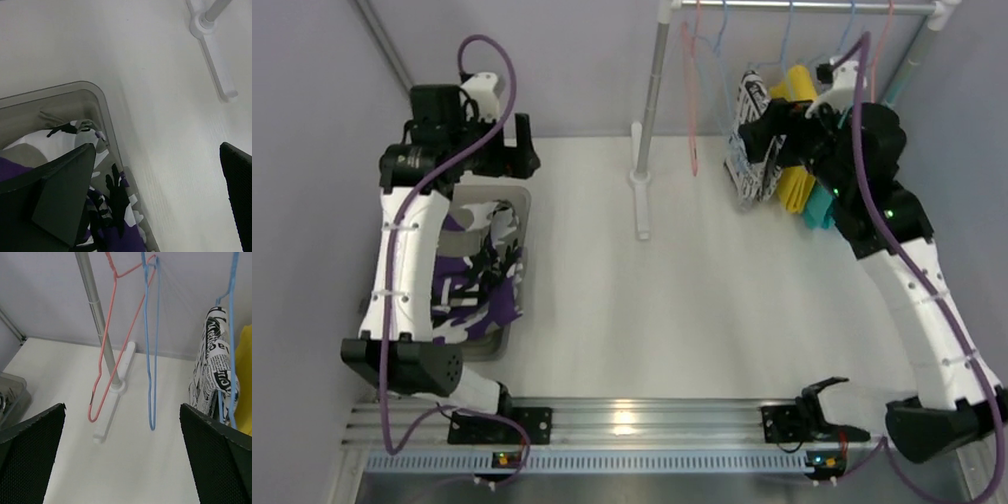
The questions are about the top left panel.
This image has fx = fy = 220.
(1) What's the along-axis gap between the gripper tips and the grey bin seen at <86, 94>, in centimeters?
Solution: Estimated 19.8 cm.
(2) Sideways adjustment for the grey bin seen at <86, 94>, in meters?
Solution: 0.124 m left or so.
